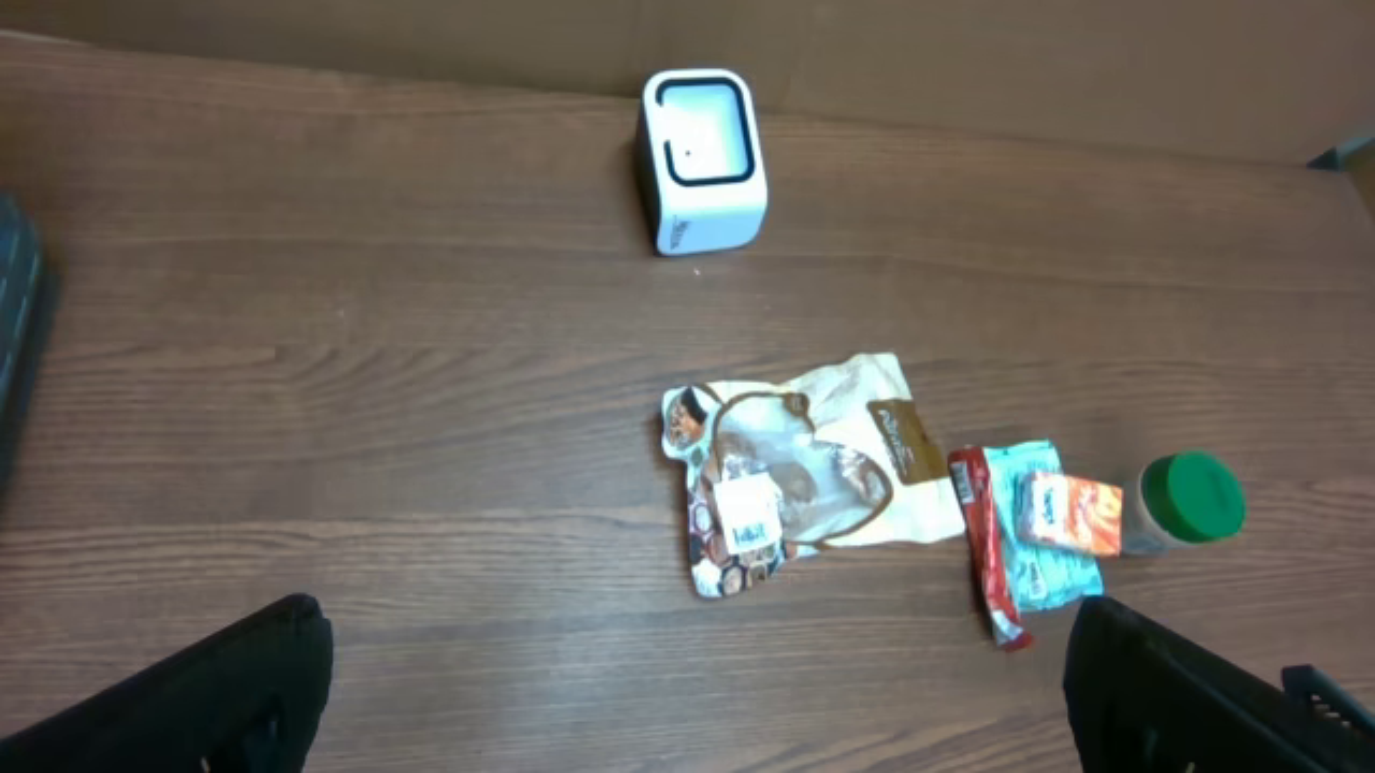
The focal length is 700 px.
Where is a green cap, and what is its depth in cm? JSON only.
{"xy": [1191, 486], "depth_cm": 51.3}
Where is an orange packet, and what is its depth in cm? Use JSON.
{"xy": [1070, 505], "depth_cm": 51.9}
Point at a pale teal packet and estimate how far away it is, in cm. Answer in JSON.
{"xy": [1053, 576], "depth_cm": 53.0}
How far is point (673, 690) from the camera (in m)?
0.460
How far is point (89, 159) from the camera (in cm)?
50.3
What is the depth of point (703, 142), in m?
0.538
